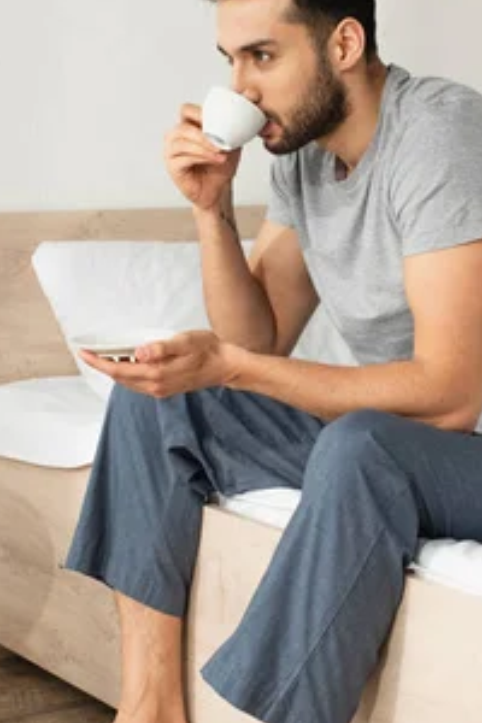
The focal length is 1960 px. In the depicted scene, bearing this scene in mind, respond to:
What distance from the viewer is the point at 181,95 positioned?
3309 mm

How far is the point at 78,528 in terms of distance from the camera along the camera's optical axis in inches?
98.7

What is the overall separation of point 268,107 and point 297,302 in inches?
14.6

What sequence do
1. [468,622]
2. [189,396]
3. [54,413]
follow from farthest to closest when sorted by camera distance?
[54,413], [189,396], [468,622]

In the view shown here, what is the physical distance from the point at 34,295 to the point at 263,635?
47.7 inches

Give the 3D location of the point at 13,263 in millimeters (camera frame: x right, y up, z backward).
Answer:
(-368, 158, -3164)

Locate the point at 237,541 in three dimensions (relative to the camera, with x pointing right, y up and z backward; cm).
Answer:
(0, -22, -240)

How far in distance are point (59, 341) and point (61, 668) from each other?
0.59 m

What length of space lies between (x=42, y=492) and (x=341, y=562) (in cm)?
91

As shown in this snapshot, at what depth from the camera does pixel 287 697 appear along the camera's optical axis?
208 centimetres

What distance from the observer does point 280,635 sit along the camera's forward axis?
210 centimetres

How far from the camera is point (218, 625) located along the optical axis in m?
2.45

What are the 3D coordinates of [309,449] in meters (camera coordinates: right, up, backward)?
(0.09, -0.11, -2.44)

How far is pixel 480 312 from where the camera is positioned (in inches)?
84.5

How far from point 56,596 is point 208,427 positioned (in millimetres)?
546

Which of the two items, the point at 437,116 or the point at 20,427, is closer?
the point at 437,116

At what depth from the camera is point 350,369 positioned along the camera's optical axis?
222 cm

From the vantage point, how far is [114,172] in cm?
326

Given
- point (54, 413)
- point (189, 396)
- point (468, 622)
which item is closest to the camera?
point (468, 622)

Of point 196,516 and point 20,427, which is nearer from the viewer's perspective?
point 196,516

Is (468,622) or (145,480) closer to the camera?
(468,622)

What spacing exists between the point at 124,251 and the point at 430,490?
3.56ft

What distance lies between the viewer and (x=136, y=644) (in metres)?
2.51
